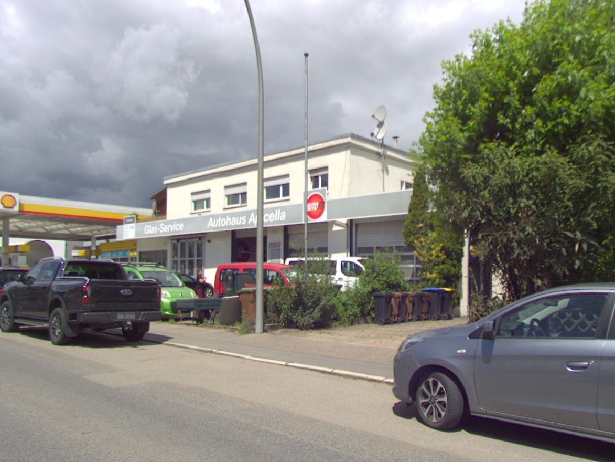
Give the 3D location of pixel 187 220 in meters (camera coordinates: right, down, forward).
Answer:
(-6.94, -0.55, 30.50)

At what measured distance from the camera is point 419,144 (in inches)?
414

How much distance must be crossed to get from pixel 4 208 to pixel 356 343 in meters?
29.6

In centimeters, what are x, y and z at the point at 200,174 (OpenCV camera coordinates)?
(-634, -325, 3135)

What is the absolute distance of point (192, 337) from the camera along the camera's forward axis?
12.6 meters

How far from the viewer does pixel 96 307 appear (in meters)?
10.4

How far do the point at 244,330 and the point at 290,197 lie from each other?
55.9ft

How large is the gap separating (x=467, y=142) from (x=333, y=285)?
5.88 m

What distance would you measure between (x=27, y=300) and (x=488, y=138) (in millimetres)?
10880

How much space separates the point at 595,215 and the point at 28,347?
420 inches

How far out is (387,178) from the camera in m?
25.7

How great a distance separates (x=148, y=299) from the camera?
1119cm

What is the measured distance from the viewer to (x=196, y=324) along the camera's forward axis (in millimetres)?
14906

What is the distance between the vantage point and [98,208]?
3760 cm

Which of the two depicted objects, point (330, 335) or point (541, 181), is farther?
point (330, 335)

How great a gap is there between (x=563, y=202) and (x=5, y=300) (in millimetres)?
13060

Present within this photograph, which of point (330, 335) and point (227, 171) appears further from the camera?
point (227, 171)

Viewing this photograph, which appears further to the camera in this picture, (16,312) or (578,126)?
(16,312)

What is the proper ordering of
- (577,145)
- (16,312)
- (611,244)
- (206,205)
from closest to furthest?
1. (611,244)
2. (577,145)
3. (16,312)
4. (206,205)

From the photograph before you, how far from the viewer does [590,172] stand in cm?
728

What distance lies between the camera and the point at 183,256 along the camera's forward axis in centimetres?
3434

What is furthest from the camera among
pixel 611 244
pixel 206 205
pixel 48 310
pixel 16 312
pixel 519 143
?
pixel 206 205

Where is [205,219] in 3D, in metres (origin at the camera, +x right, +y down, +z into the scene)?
(-5.64, -0.62, 29.27)
